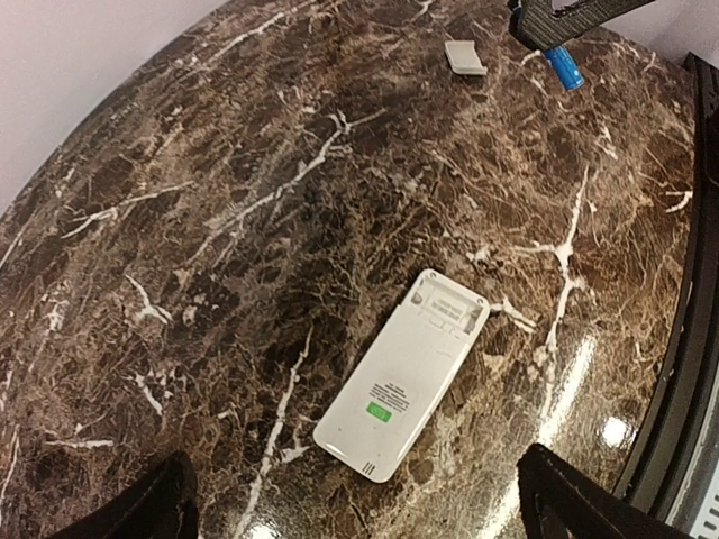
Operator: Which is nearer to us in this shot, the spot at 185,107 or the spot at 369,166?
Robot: the spot at 369,166
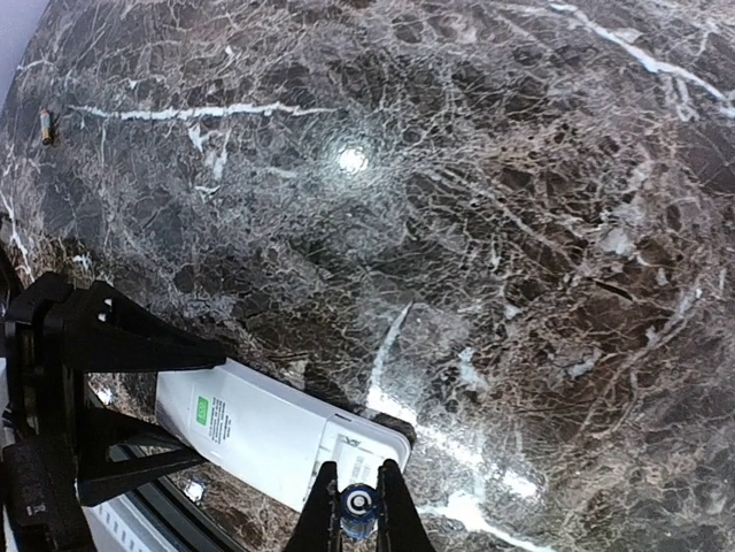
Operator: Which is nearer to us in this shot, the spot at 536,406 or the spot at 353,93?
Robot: the spot at 536,406
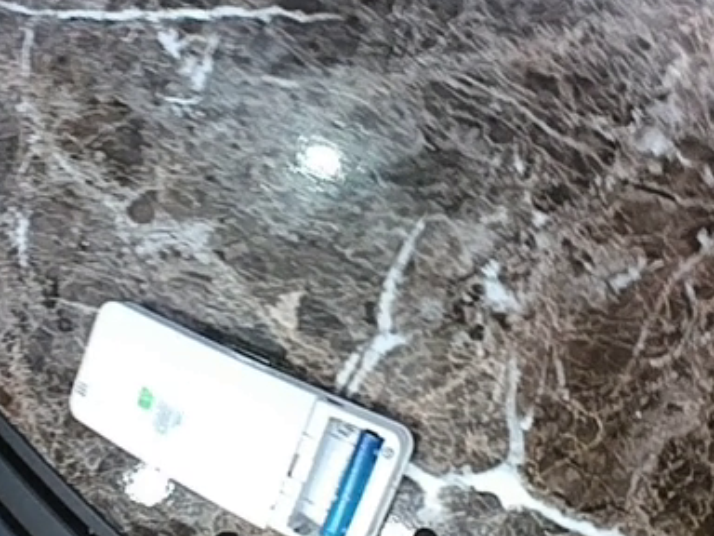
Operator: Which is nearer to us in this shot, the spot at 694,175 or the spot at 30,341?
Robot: the spot at 694,175
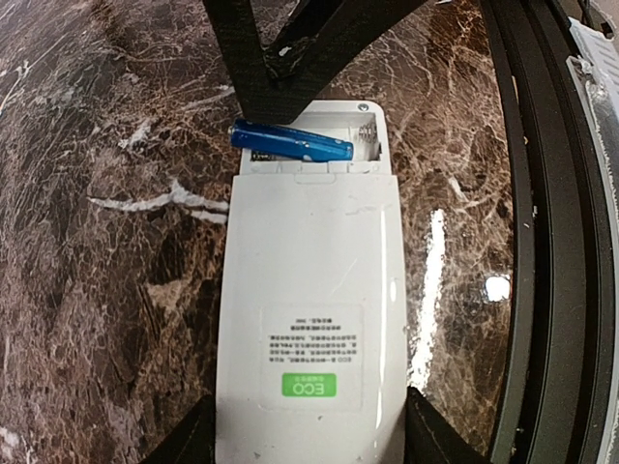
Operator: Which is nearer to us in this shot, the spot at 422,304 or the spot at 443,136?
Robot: the spot at 422,304
